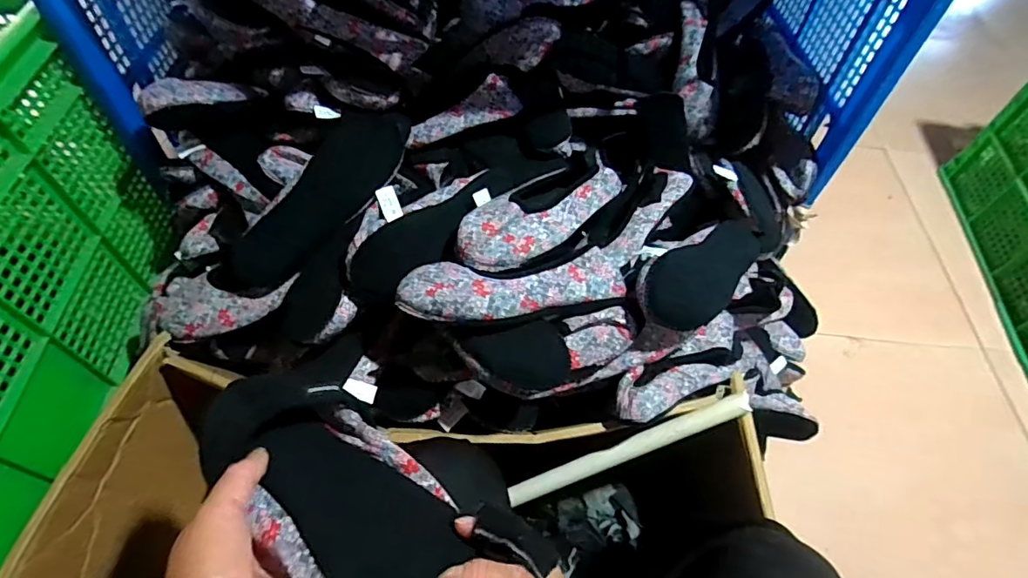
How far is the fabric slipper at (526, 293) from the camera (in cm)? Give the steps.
Edge pixels: (395, 299), (623, 279)
Physical size across the view ≈ 24.7 cm
Size in pixels = √((623 - 395)² + (299 - 279)²) = 229 px
Focal length ≈ 530 px
Distance = focal length · physical size / size in pixels = 530 · 24.7 / 229 = 57.2 cm
